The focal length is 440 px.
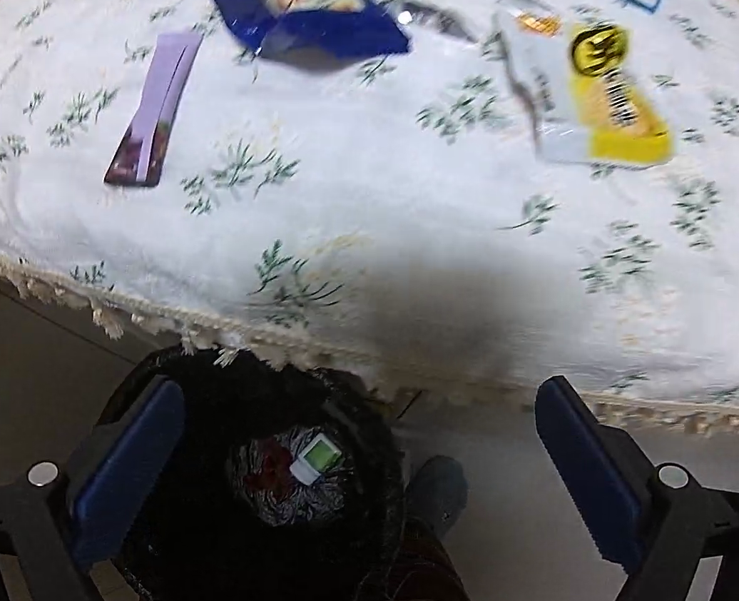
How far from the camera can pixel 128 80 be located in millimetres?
191

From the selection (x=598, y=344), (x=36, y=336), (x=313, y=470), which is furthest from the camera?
(x=313, y=470)

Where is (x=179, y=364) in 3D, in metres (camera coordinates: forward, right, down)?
(0.365, -0.169, 0.059)

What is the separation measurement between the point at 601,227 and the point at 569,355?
0.180ft

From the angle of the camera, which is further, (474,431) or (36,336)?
(474,431)

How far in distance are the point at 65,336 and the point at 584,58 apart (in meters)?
0.599

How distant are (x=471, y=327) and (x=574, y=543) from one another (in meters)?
1.024

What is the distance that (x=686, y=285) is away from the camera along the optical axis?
0.486 feet

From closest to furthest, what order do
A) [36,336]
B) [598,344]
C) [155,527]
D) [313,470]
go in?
[598,344], [155,527], [36,336], [313,470]

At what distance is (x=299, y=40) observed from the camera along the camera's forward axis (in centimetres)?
16.3

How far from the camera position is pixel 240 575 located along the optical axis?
1.276ft

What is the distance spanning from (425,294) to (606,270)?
0.231 ft

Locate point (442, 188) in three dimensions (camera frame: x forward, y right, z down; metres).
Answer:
(0.164, 0.028, -0.043)

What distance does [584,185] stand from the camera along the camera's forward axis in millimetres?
166

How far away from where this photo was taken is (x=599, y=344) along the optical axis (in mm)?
144

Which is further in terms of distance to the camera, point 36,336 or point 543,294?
point 36,336

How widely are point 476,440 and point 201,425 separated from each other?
0.662 metres

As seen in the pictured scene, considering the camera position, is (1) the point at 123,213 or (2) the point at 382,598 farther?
(2) the point at 382,598

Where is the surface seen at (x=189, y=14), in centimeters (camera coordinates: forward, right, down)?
(21.0, -11.1, -17.2)

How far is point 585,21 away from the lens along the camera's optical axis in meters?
0.208

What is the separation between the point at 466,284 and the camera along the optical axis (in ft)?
0.492

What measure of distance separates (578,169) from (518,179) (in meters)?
0.030

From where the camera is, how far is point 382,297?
0.497ft
